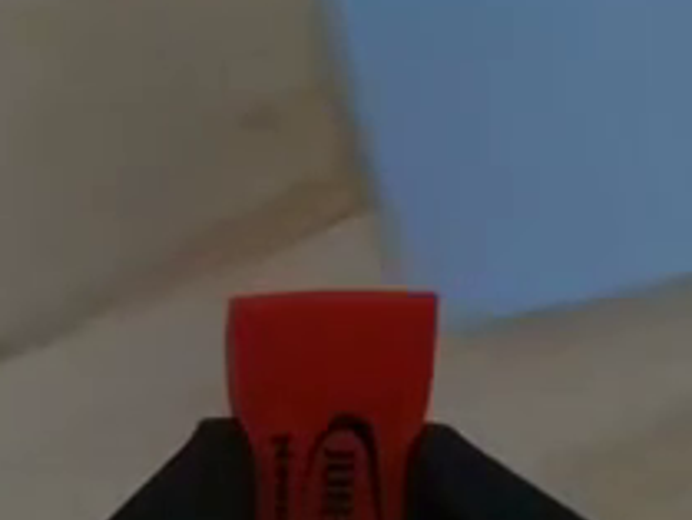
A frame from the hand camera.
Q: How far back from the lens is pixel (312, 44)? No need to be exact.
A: 136 mm
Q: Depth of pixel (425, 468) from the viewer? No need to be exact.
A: 94 mm
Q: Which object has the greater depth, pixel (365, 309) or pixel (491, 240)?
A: Pixel (491, 240)
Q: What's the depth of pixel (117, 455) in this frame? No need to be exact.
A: 149 mm
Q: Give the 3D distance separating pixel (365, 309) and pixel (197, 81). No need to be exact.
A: 51 mm
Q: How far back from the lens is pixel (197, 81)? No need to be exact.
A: 136 mm
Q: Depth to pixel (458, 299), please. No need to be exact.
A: 148 mm
